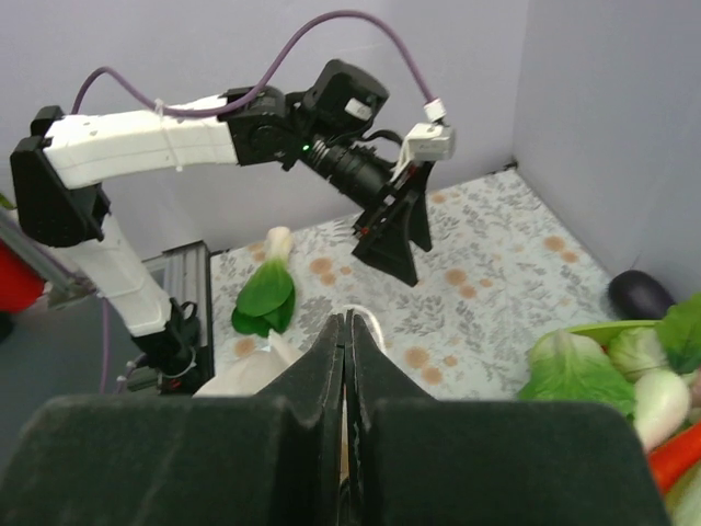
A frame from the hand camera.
What's the distance to point column 24, row 36 from the camera position? Reply in plain English. Point column 24, row 36 has a depth from the camera of 0.617 meters.
Which object, point column 22, row 159 or point column 341, row 35, has more distance to the camera? Reply in plain English. Of the two, point column 22, row 159 and point column 341, row 35, the farther is point column 341, row 35.
Say the depth of point column 27, row 107. Reply in plain English. The distance between the camera and point column 27, row 107 comes out to 0.683 meters.
Estimate the camera's range to point column 27, row 160. Reply in plain English. Point column 27, row 160 is at a depth of 0.405 meters.
